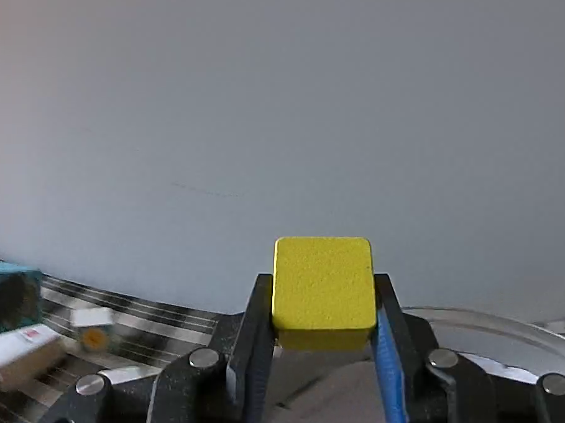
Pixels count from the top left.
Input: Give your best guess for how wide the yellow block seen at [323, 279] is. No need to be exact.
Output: 3 centimeters.
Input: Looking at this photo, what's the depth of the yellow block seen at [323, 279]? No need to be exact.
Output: 10 centimeters.
